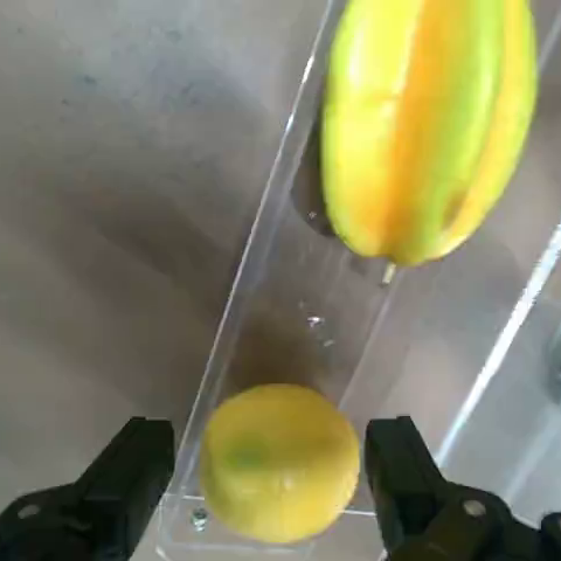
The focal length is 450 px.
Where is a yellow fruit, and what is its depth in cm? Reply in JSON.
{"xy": [431, 81], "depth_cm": 12.6}
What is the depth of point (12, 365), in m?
0.189
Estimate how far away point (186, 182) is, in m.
0.178
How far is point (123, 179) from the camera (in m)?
0.172
